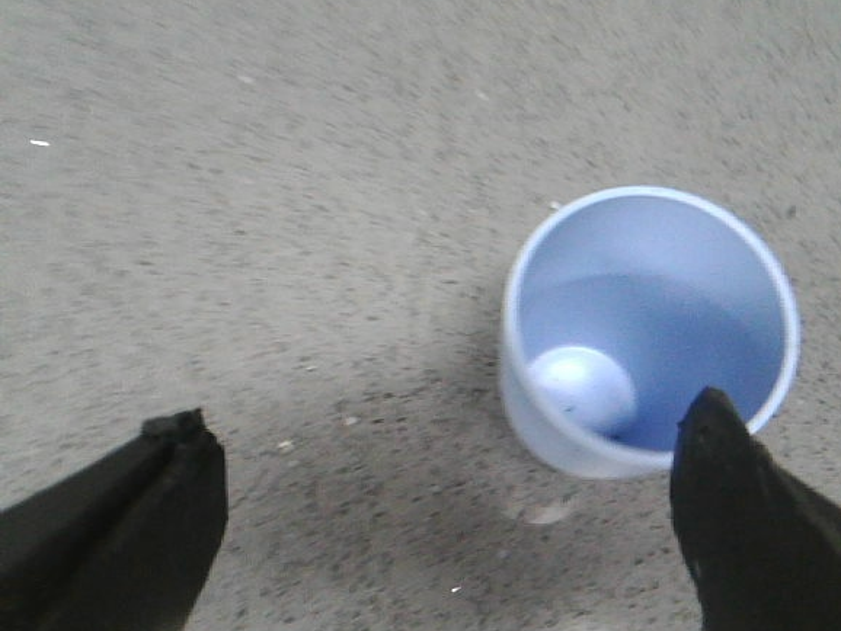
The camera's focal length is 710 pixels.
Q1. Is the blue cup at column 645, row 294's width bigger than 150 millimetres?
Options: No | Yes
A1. No

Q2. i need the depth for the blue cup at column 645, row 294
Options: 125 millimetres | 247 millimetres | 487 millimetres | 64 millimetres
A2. 247 millimetres

